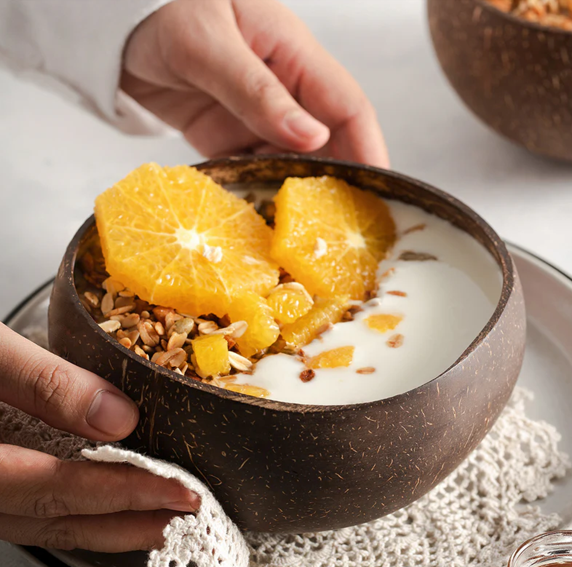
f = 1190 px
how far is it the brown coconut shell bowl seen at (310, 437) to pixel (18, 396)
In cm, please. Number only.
8.7
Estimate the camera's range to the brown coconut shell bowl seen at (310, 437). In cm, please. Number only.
32.7
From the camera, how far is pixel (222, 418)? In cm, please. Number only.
32.8
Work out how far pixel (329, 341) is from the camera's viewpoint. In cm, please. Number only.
36.8
